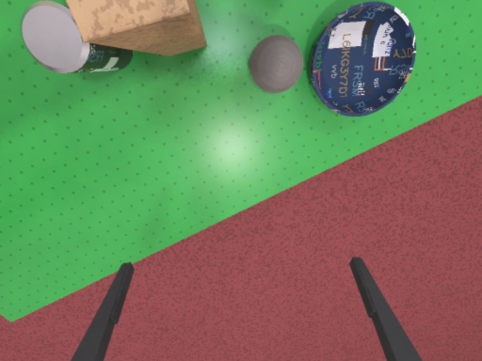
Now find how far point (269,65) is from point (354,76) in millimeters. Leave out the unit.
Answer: 147
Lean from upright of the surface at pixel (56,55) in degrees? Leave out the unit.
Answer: 90
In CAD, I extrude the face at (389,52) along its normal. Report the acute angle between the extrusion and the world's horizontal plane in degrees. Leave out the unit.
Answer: 49
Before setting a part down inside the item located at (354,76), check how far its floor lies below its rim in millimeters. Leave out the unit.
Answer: 37
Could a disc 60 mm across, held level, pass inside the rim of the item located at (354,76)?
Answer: yes
